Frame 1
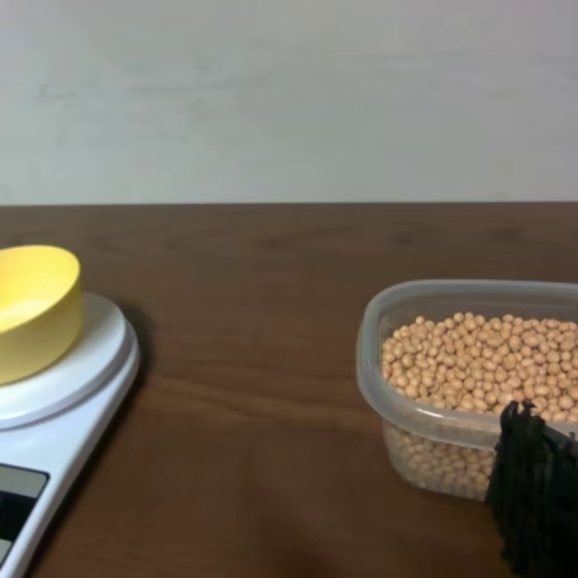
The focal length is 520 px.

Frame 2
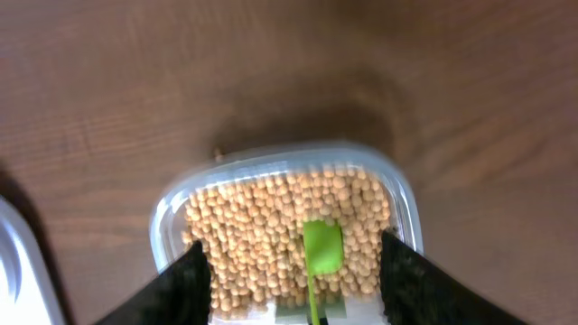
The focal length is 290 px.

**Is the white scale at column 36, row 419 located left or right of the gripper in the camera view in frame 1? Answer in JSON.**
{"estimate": "left"}

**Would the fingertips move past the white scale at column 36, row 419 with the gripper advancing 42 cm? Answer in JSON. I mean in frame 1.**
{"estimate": true}

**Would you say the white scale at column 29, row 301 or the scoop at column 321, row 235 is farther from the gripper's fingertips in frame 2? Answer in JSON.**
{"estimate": "white scale"}

